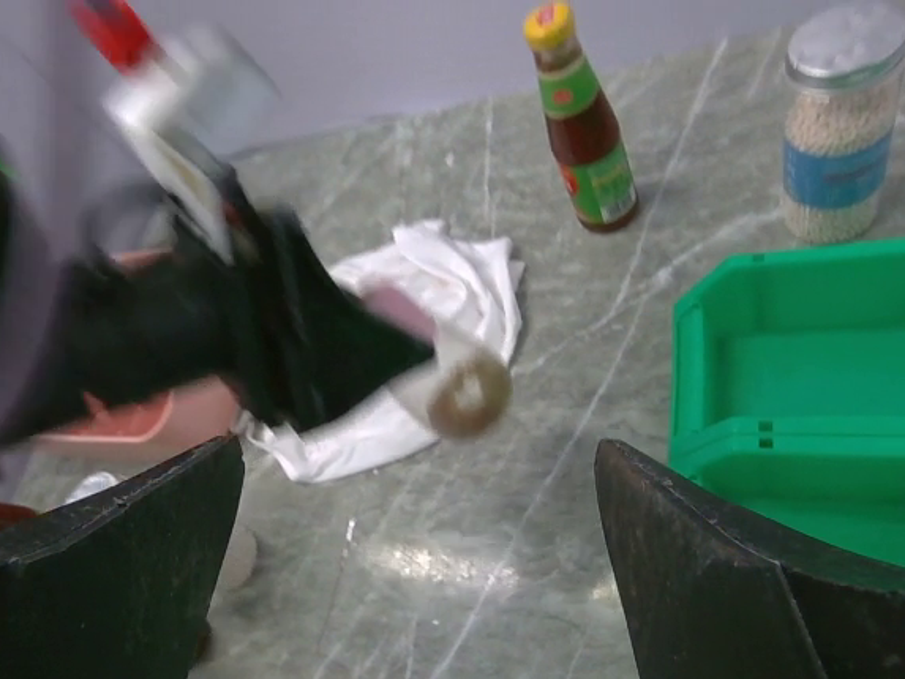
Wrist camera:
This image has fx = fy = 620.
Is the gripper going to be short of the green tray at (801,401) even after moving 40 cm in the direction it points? no
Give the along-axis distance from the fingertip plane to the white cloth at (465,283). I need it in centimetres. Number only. 33.0
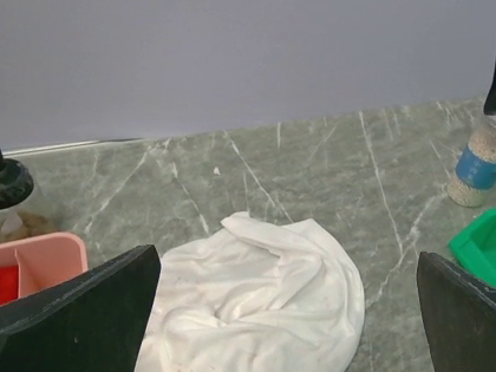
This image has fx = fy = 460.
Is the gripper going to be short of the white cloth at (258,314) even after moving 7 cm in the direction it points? yes
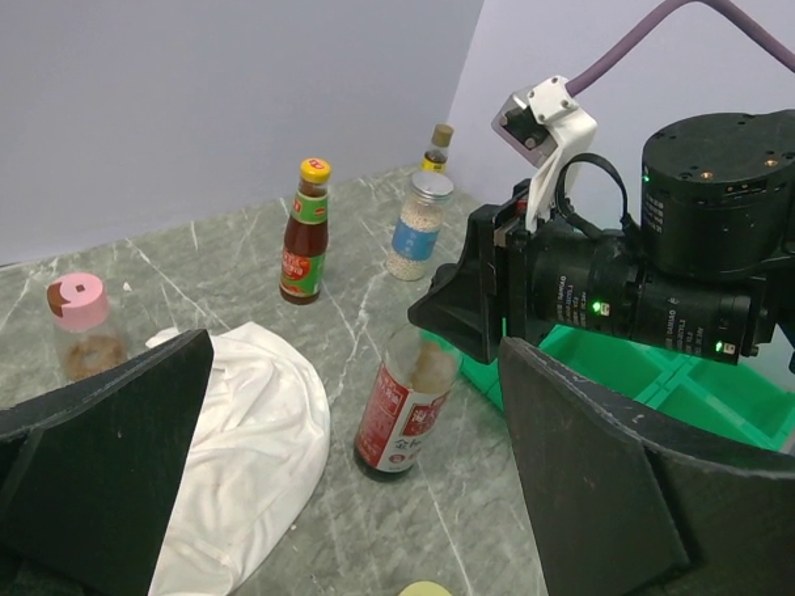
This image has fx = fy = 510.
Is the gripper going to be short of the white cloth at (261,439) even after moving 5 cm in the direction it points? yes
